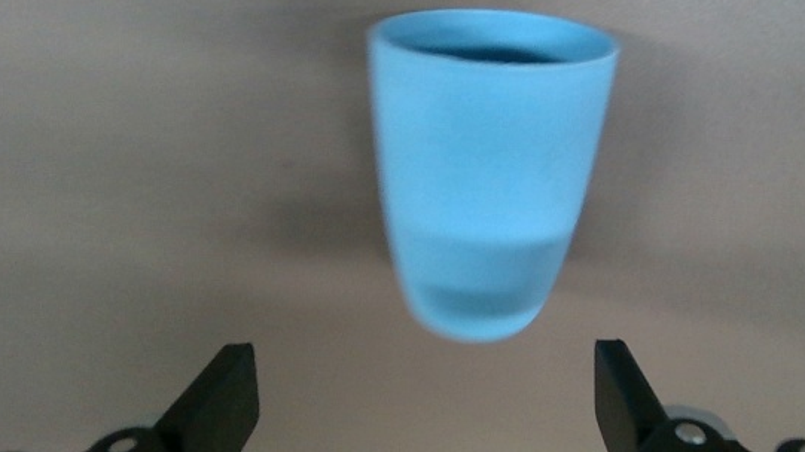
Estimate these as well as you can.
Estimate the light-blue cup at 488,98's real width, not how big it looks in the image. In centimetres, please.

Around 6.9 centimeters

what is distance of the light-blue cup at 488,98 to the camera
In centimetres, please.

Around 16.1 centimeters

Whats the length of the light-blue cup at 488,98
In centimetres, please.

Around 11.8 centimeters

